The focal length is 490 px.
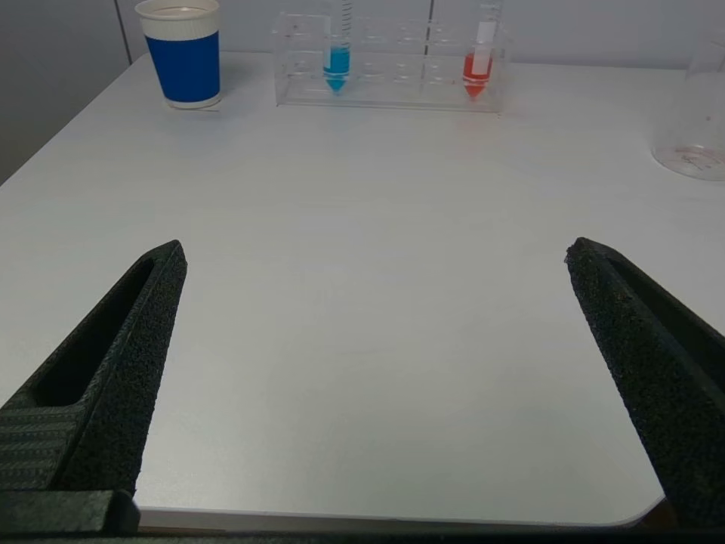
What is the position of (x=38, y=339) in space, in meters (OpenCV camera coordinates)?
(-0.185, 0.039, 0.269)

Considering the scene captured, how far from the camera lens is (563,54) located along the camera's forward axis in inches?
26.00

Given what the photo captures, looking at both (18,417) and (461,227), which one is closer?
(18,417)

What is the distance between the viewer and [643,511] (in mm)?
217

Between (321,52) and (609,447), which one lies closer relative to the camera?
(609,447)

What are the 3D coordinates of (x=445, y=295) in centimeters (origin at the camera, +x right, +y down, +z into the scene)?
(5.2, 1.5, 31.1)

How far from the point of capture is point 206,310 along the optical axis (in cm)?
29.2

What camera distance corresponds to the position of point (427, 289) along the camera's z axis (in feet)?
1.029

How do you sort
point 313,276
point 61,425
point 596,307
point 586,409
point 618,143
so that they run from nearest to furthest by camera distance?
1. point 61,425
2. point 596,307
3. point 586,409
4. point 313,276
5. point 618,143

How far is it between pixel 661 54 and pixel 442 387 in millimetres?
645

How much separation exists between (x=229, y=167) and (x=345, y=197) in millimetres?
110

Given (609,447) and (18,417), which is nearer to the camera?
(18,417)

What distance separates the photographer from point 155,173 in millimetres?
404

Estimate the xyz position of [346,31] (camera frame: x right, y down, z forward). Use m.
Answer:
(-0.021, -0.307, 0.616)

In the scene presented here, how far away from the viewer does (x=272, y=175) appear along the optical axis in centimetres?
40.9

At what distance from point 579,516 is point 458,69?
472mm

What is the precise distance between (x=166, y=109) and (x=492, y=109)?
0.348 meters

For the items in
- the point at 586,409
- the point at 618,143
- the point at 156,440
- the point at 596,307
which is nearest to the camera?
the point at 596,307

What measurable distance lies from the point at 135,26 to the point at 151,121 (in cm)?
25.5

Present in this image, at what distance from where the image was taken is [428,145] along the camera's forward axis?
46.5 centimetres

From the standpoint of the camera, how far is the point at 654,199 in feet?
1.342

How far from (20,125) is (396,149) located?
663 mm

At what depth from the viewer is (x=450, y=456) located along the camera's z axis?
231 mm
